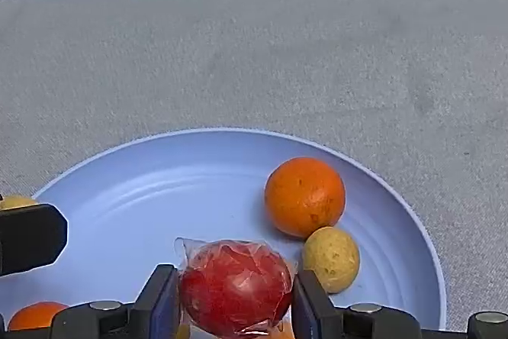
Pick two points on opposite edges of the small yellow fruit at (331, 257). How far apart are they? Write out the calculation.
True size ≈ 2.7 cm
Edge pixels: (311, 235), (353, 280)
Apparent size = √((353 − 311)² + (280 − 235)²) = 62 px
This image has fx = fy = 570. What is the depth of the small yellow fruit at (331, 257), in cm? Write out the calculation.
Distance from the camera = focal length × true size / apparent size = 570 × 2.7 / 62 = 24.8 cm
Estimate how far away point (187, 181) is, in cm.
30.3
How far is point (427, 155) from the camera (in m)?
0.319
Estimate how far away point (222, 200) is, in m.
0.294
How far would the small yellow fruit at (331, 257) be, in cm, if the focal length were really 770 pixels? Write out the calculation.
Distance from the camera = focal length × true size / apparent size = 770 × 2.7 / 62 = 33.5 cm
